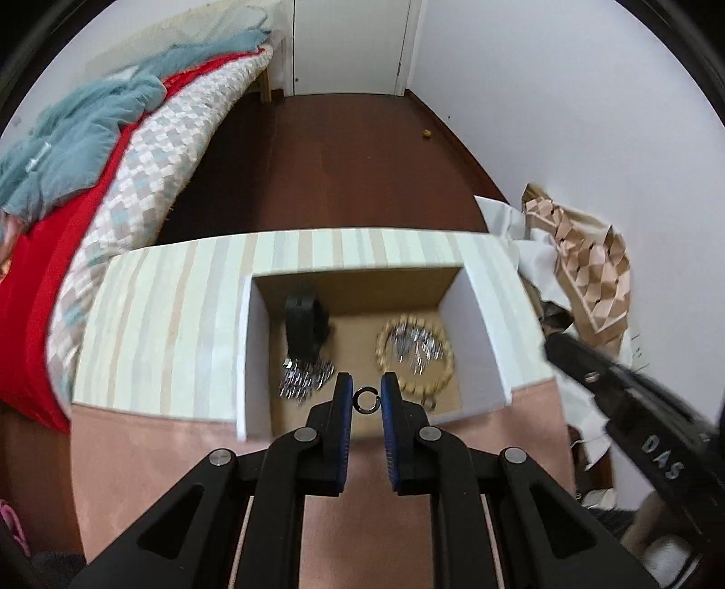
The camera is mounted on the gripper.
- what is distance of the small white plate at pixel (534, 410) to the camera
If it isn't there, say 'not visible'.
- not visible
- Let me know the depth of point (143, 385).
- 20.4 cm
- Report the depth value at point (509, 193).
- 97.6 cm
